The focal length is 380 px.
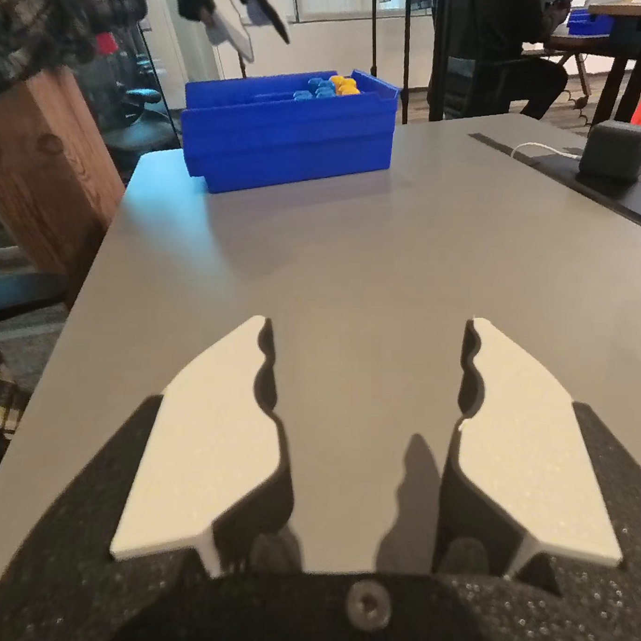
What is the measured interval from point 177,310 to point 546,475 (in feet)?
1.082

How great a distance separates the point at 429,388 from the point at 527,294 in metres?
0.144

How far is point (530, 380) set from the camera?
8.8 cm

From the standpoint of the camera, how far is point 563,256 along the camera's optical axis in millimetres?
350

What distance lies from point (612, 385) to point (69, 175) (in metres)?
0.873

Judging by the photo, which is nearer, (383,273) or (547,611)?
(547,611)

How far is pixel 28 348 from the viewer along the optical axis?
1575mm

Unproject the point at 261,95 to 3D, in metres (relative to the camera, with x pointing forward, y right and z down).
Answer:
(0.670, -0.089, -0.369)

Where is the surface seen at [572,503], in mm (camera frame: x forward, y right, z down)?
(59, 45, 33)

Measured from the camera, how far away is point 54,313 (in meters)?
1.762

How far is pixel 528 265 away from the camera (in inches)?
13.52

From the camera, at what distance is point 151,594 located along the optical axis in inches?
2.14

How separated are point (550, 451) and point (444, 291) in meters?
0.271

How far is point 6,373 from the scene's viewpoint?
0.391m

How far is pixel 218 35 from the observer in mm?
498

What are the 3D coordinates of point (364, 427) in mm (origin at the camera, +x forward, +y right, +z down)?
(227, 29, 67)

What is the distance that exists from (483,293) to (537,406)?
0.854 feet

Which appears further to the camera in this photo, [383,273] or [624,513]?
[383,273]

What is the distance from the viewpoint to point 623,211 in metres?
0.413

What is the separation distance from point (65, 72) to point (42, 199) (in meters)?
0.228

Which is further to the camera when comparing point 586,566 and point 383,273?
point 383,273
